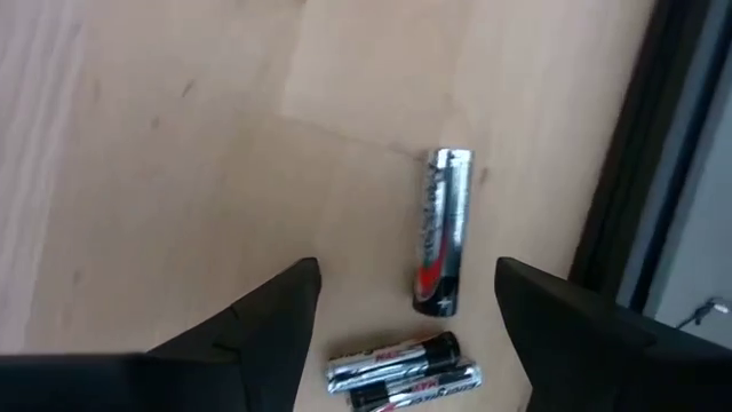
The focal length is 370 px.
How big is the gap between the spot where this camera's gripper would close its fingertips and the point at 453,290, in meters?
0.015

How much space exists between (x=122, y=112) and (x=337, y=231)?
60mm

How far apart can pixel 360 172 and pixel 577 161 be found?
0.073 meters

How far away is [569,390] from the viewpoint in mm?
69

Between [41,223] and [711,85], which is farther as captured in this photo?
[711,85]

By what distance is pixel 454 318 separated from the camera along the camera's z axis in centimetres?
11.8

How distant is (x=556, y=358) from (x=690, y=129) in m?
0.092

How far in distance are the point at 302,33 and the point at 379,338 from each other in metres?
0.089

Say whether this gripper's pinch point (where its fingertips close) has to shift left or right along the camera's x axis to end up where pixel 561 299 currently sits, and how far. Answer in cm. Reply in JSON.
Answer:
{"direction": "right", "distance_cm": 3.0}

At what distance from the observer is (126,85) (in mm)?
87

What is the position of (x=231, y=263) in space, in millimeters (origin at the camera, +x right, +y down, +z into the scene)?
(-37, 15, 99)

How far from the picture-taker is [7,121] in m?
0.082

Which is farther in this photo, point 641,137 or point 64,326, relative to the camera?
point 641,137

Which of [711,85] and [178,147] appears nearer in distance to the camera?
[178,147]

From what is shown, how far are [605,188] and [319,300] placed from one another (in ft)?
0.330

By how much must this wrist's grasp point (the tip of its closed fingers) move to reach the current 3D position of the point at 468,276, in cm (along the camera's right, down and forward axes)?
(2.1, 0.3, 0.8)

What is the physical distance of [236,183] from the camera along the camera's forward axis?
9.6 cm

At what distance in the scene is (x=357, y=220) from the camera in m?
0.106

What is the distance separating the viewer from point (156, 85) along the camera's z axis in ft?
0.290

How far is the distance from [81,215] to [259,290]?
48 mm

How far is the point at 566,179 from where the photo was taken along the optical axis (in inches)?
4.78

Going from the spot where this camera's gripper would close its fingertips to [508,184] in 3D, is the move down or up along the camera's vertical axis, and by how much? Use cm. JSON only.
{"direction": "up", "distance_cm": 2.5}

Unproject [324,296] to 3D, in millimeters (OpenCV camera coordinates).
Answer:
(-13, 26, 107)

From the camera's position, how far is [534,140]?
0.382ft

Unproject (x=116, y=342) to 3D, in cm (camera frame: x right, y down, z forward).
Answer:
(-6.5, 3.5, 9.4)
